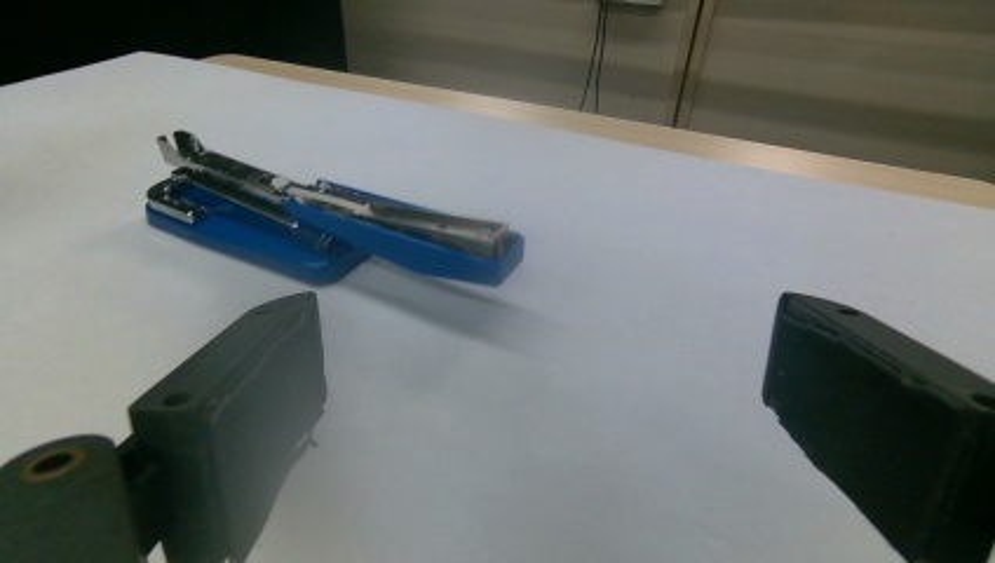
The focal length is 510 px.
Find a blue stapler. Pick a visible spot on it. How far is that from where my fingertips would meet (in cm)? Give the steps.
Where the fingertips would meet: at (537, 310), depth ≈ 11.2 cm
Blue stapler: at (306, 228), depth ≈ 23.7 cm
Ahead = object depth - fingertip depth = 23.7 - 11.2 = 12.5 cm
Right of the fingertips ≈ -9.7 cm
Down from the fingertips ≈ -3.1 cm
Straight-line distance = √(ahead² + right² + down²) = √(12.5² + (-9.7)² + (-3.1)²) = 16.1 cm
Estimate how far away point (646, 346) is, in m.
0.20
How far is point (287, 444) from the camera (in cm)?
7.8
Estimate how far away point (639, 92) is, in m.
1.37
